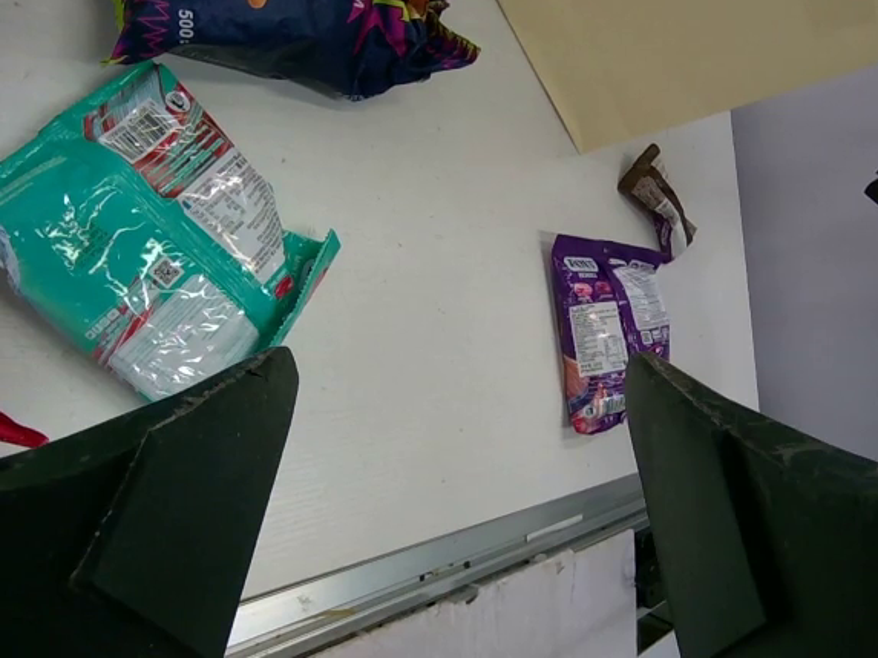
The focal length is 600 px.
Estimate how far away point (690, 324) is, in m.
0.690
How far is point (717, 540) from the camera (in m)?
0.090
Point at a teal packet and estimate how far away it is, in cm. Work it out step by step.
Position in the image: (144, 240)
Endpoints: (62, 331), (239, 152)
Size in pixels = sqrt((239 - 62)^2 + (331 - 152)^2) = 252 px
Real size: about 12.1 cm
Depth = focal length * real size / size in pixels = 600 * 12.1 / 252 = 28.8 cm
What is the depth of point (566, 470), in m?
0.513
